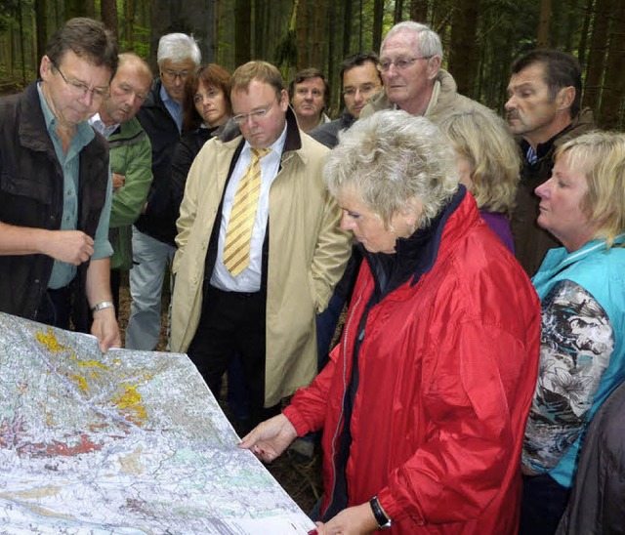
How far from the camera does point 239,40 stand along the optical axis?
1159 centimetres

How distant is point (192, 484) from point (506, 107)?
296 cm

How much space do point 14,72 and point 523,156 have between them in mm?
28728

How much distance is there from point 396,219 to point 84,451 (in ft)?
3.79

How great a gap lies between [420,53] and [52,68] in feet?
7.30

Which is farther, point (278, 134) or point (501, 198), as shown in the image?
point (278, 134)

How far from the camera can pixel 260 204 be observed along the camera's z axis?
3.30m

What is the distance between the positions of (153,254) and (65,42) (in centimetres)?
238

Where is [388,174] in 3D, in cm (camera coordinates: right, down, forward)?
(22, -27, 171)

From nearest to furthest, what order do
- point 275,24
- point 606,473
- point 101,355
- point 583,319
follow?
point 606,473
point 583,319
point 101,355
point 275,24

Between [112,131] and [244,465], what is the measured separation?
288 cm

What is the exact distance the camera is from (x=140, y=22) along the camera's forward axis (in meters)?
28.8

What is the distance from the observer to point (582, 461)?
1.37m

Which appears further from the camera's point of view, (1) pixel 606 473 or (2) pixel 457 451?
(2) pixel 457 451

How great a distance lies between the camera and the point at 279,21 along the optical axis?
29.6 m

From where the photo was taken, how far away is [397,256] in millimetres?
1789

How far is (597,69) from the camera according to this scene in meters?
10.2

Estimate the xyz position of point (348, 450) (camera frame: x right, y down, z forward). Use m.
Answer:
(0.12, 0.63, 2.00)

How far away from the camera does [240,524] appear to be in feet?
4.86

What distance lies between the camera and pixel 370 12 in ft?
107

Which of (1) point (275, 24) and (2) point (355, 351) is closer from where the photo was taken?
(2) point (355, 351)

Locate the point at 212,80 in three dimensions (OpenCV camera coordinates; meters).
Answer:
(-0.71, -1.32, 4.12)

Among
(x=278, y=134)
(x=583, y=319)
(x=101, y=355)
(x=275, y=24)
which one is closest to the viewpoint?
(x=583, y=319)
